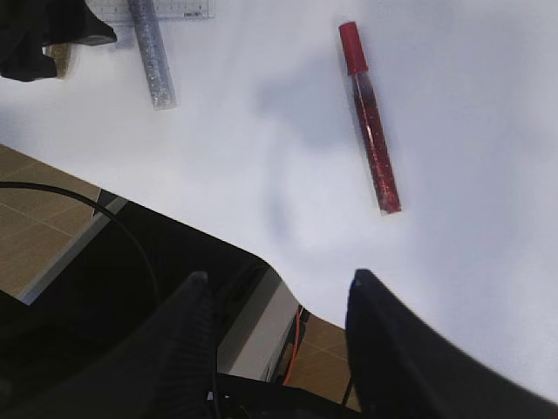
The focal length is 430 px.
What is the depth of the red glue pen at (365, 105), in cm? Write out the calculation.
Actual size ≈ 12.9 cm
Opposite edges: (346, 22), (391, 213)
Apparent size = √((391 − 346)² + (213 − 22)²) = 196 px
Depth = focal length × actual size ÷ apparent size = 430 × 12.9 ÷ 196 = 28.3 cm
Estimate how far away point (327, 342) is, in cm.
119.4
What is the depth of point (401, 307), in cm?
9.5
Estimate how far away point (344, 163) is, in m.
0.302
